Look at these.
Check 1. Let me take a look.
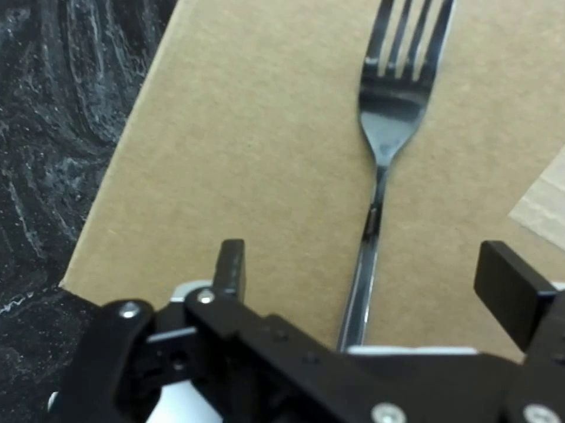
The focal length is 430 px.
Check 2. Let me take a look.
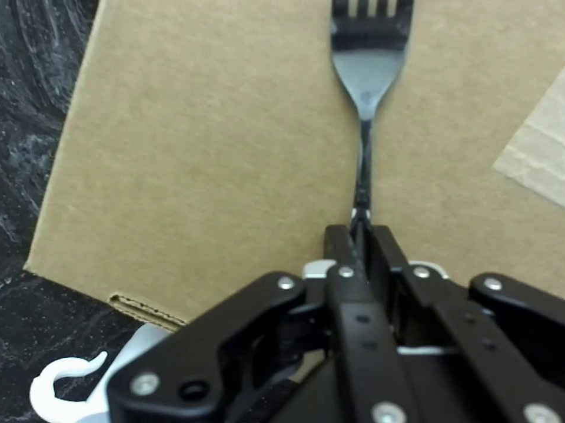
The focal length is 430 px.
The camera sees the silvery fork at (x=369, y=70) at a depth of 14.7 cm.
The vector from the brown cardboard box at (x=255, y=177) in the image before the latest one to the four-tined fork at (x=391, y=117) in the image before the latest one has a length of 5.7 cm.
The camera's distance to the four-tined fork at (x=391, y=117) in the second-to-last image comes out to 16.1 cm.
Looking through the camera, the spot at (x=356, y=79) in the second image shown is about 14.8 cm away.
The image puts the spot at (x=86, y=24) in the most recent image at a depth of 22.6 cm.
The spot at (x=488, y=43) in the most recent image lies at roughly 14.5 cm from the camera.
